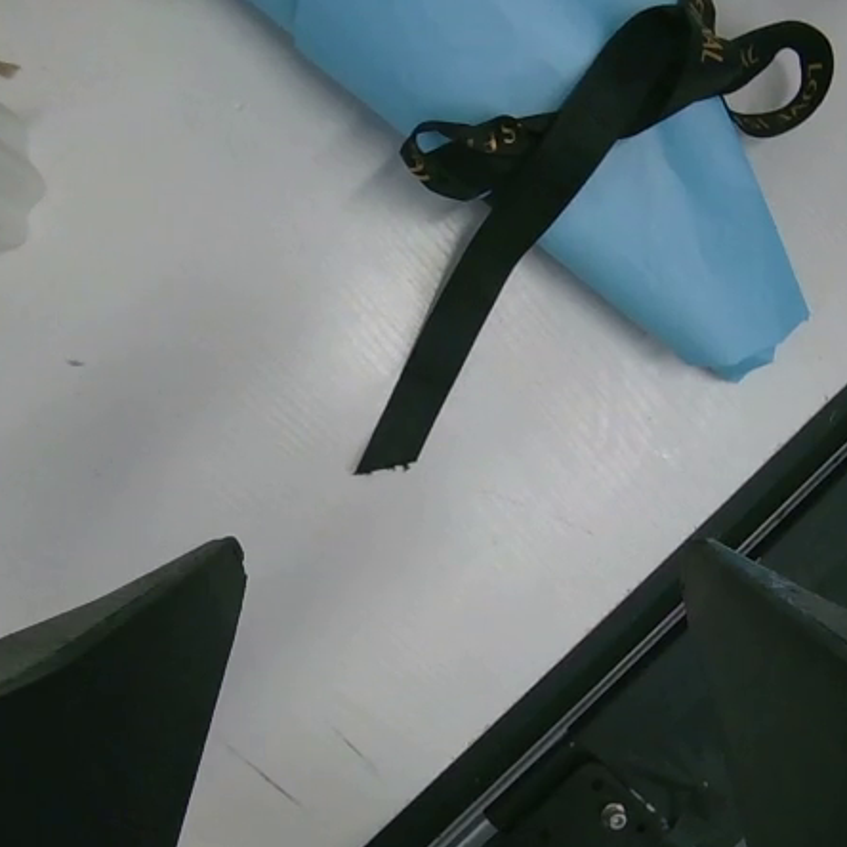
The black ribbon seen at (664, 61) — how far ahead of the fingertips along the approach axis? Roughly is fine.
9 in
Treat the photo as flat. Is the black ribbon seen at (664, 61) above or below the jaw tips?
above
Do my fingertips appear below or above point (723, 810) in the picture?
above
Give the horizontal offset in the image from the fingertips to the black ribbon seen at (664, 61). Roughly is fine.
right by 3 in
